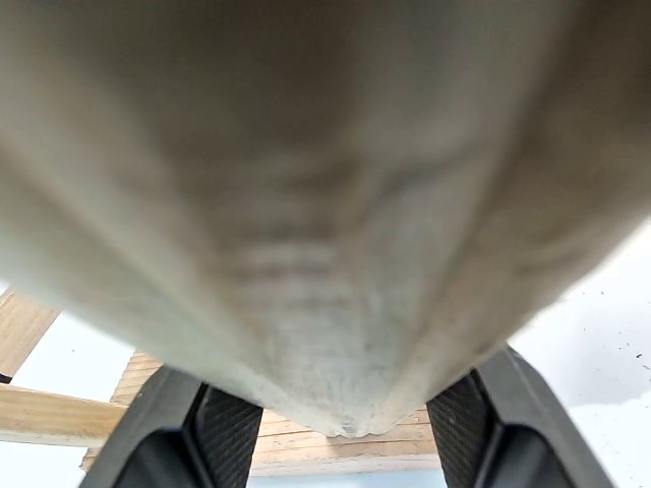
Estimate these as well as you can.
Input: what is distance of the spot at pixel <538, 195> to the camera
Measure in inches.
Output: 1.5 in
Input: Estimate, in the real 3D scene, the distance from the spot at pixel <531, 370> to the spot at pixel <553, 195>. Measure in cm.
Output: 3.7 cm
